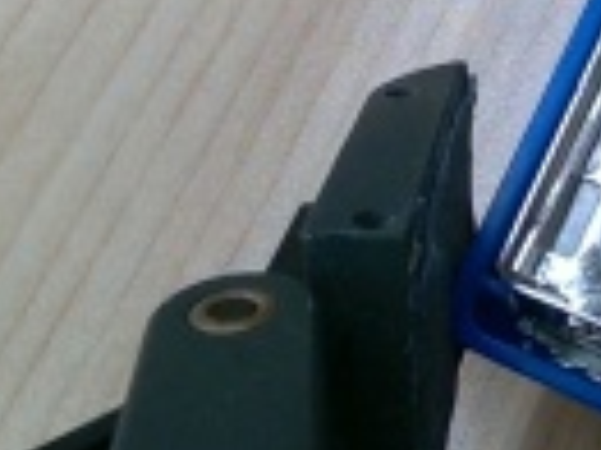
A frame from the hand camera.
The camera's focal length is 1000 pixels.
How much distance separates the camera from pixel (534, 71)? Use centimetres. -> 12 cm or so.
What distance is pixel (80, 84) from the camera at? Use centimetres. -> 14 cm or so.
Depth to pixel (190, 103), please. Use centimetres. -> It's about 14 cm away.
What distance separates pixel (107, 259) from the camera? Use centimetres. -> Pixel (107, 259) sits about 14 cm away.
Need depth of pixel (332, 112) from the camera. Use centimetres. -> It's roughly 13 cm from the lens.
Does pixel (116, 190) fall at a range of less than 33 cm from the camera? Reply YES or NO. -> YES
Tell me the distance from the viewpoint to pixel (213, 163). Use centimetres. -> Depth: 14 cm.
